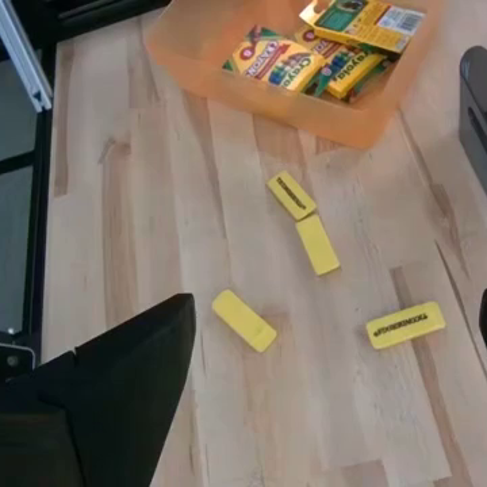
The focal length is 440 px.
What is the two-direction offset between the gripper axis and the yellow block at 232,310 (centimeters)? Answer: left: 7.3, down: 12.4
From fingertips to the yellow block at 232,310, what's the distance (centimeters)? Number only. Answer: 26.6
